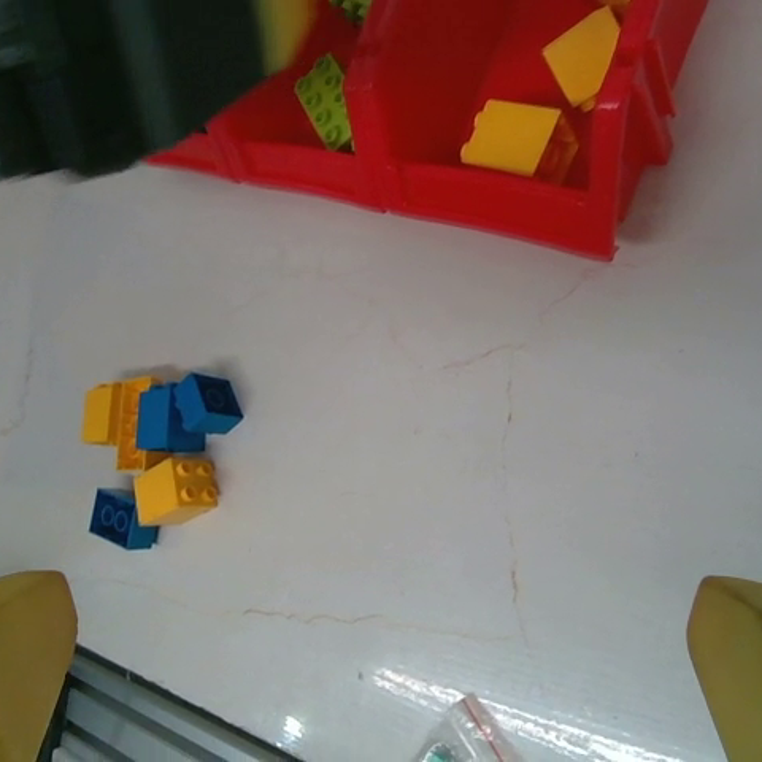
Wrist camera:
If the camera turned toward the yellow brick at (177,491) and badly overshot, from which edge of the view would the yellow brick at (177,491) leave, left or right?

right

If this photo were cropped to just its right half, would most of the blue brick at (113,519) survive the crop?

no

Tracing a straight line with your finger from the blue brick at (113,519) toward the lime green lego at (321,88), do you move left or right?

right

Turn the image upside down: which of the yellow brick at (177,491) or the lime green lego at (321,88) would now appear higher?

the yellow brick

